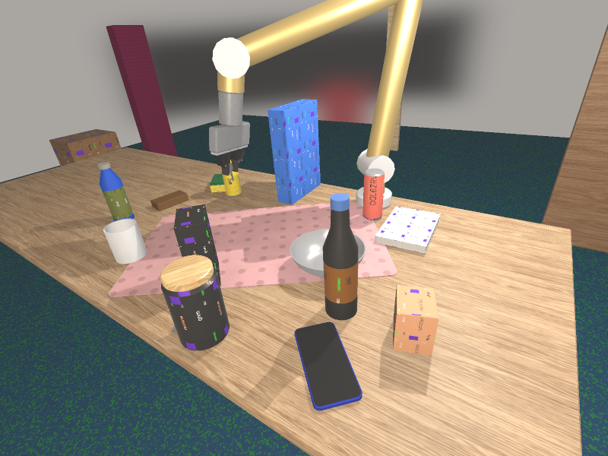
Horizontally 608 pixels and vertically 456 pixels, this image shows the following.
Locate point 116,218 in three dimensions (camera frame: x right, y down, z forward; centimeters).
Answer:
(-56.3, -2.9, 98.4)

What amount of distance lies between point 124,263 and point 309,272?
465 mm

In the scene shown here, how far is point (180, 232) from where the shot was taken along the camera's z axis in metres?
0.62

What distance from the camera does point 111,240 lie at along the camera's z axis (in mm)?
764

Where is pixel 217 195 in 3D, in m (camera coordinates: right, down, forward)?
(-0.298, -0.112, 1.132)

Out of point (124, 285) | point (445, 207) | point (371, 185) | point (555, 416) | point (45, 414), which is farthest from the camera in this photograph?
point (45, 414)

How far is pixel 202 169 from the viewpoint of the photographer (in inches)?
54.52

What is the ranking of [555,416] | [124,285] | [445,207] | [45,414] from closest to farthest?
1. [555,416]
2. [124,285]
3. [445,207]
4. [45,414]

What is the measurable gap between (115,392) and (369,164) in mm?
1353

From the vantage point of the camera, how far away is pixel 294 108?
3.044ft

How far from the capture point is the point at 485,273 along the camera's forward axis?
681 mm

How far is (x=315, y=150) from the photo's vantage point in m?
1.08

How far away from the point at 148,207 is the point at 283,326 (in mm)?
733

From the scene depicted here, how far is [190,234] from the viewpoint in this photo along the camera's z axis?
24.64 inches

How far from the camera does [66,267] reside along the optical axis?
2.629ft

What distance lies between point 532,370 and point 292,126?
77.1 cm

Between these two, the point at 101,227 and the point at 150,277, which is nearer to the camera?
the point at 150,277

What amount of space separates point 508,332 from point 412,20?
0.69 meters

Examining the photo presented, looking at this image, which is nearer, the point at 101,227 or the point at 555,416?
the point at 555,416

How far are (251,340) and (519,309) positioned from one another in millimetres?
481

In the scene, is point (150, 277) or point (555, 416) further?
point (150, 277)

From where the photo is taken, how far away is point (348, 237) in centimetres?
52.3

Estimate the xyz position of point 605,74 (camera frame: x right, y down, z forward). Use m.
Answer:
(1.480, -0.756, 1.608)
